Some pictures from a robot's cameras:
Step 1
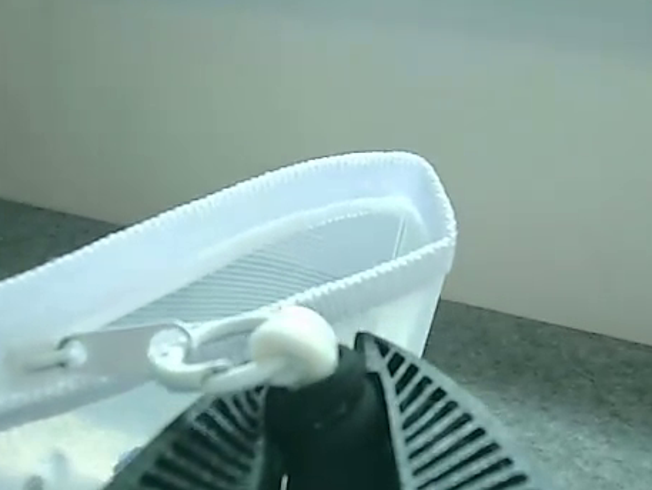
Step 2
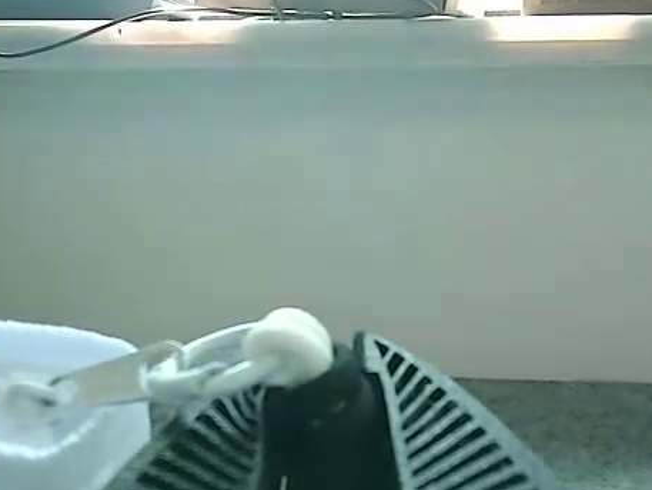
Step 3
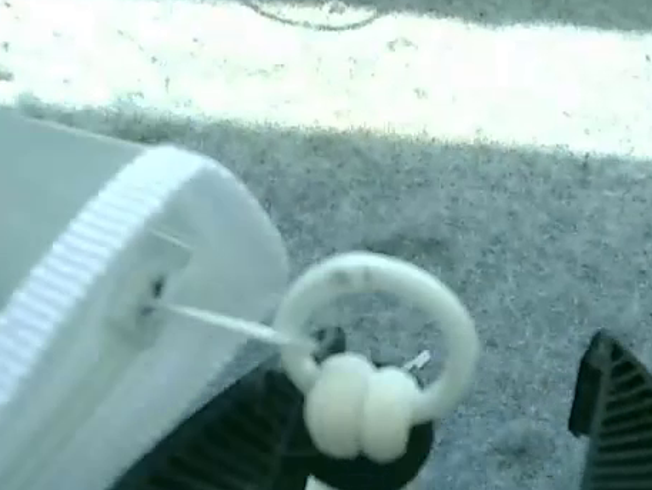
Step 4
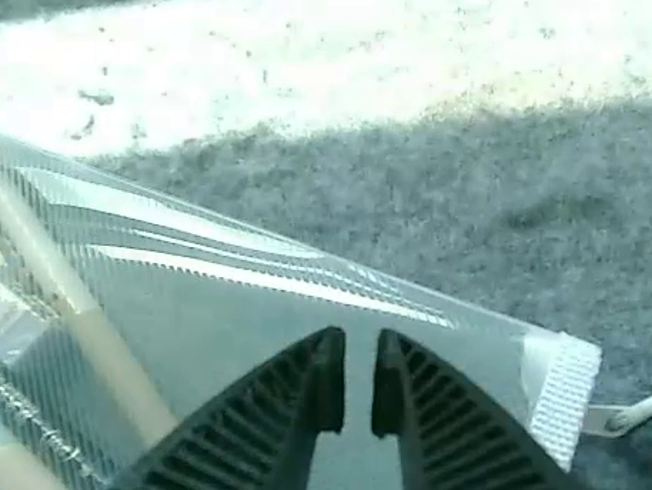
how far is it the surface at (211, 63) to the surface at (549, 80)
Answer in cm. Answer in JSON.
{"value_cm": 12.0}
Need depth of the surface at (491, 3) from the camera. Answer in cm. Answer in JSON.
{"value_cm": 22.6}
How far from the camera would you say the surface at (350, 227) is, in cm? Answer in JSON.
{"value_cm": 19.7}
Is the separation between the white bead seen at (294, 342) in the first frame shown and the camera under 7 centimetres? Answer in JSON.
{"value": false}
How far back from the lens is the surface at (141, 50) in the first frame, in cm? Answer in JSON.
{"value_cm": 51.8}
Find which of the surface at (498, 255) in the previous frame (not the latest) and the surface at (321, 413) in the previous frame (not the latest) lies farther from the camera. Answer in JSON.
{"value": "surface at (498, 255) in the previous frame (not the latest)"}
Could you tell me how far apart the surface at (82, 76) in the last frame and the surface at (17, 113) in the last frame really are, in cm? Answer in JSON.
{"value_cm": 2.6}
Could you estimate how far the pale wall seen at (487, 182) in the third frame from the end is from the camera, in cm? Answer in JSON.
{"value_cm": 44.6}
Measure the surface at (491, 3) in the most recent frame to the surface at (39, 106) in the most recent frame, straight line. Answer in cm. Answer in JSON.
{"value_cm": 16.7}
